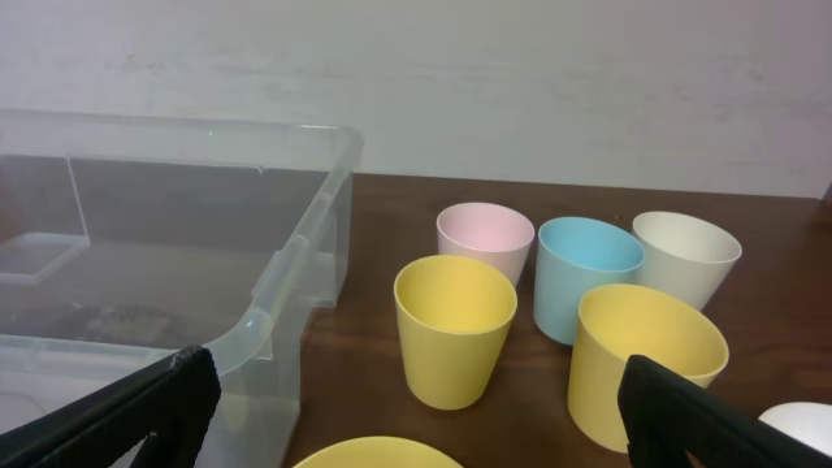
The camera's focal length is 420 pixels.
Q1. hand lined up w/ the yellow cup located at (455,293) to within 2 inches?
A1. no

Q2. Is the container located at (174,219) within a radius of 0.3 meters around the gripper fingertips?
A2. no

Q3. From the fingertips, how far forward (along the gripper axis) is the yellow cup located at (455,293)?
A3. 17.7 centimeters

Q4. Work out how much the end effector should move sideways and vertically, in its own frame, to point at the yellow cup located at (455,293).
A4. 2.9 centimeters to the right, 8.8 centimeters down

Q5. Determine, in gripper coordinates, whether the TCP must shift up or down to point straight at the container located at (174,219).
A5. down

